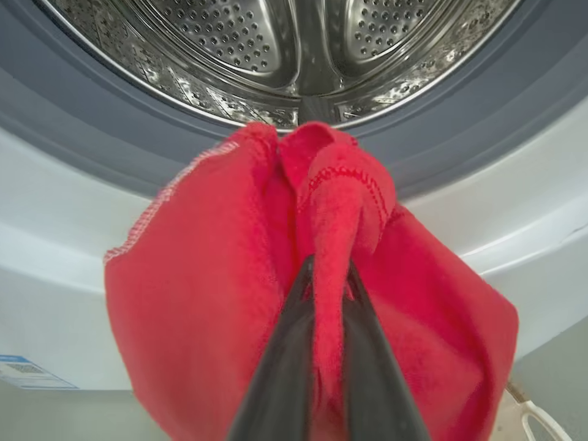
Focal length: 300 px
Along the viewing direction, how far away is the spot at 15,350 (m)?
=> 0.260 m
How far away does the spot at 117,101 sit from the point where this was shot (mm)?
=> 160 mm
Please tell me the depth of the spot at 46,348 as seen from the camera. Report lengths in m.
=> 0.259 m
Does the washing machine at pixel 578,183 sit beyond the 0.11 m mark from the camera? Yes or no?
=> yes
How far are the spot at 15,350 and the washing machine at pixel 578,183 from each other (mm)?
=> 418 mm
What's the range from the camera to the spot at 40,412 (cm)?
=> 33.8 cm
